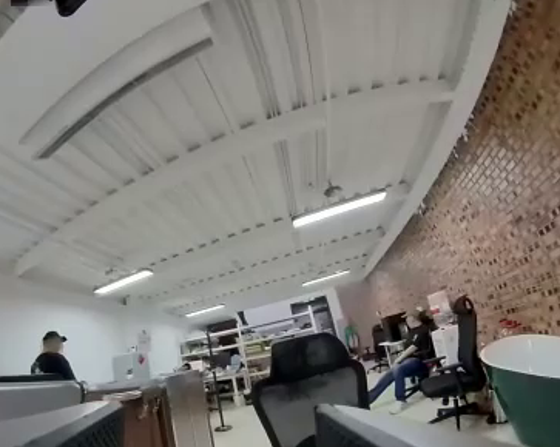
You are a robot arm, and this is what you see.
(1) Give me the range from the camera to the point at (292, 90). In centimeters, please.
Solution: I'd say 193.1 centimeters.
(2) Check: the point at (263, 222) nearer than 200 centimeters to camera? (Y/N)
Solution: N.
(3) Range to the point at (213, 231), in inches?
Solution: The depth is 131.9 inches.
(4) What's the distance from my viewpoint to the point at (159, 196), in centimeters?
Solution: Roughly 237.7 centimeters from the viewpoint.
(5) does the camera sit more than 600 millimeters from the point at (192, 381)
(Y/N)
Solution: Y.
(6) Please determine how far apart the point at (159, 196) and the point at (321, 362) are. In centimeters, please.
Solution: I get 230.3 centimeters.
